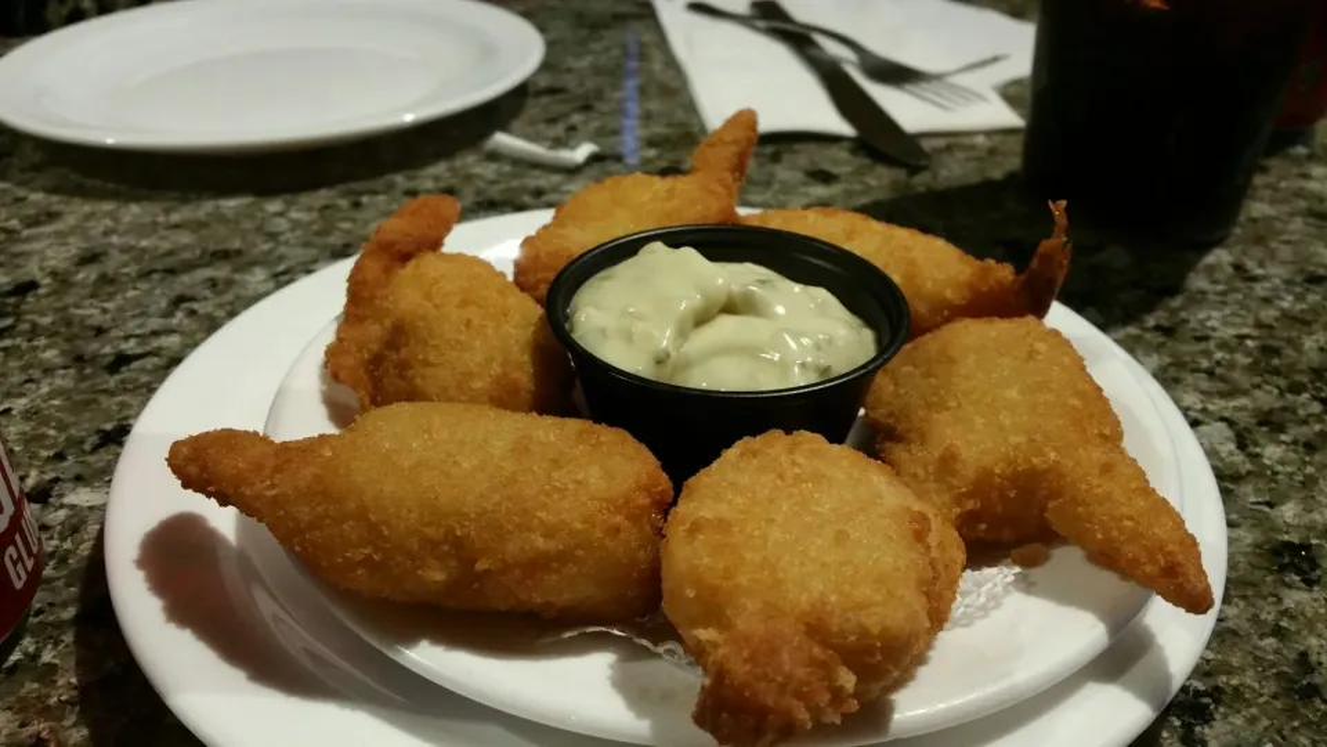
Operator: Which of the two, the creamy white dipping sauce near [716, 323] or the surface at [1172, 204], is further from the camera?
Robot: surface at [1172, 204]
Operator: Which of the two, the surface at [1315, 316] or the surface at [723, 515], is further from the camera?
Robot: surface at [1315, 316]
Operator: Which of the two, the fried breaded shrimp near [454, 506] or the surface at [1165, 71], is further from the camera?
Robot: surface at [1165, 71]
